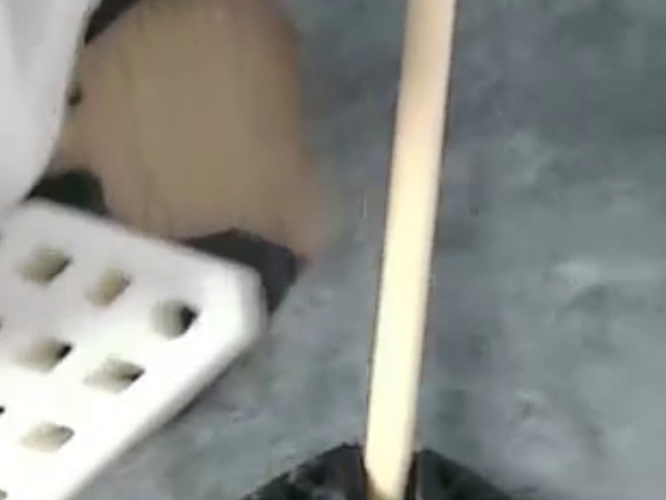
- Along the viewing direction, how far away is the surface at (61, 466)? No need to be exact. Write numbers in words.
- One hundred twenty-one millimetres.
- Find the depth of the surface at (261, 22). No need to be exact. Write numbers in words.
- One hundred thirty-six millimetres.
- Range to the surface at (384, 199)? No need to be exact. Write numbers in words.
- One hundred thirty-five millimetres.
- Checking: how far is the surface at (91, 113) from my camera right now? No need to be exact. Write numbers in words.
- One hundred thirty-six millimetres.
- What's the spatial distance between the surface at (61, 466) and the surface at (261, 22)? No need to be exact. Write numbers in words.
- Sixty-four millimetres.
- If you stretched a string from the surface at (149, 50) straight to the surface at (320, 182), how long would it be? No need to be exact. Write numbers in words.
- Twenty-eight millimetres.
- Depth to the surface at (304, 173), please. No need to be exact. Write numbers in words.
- One hundred thirty-six millimetres.
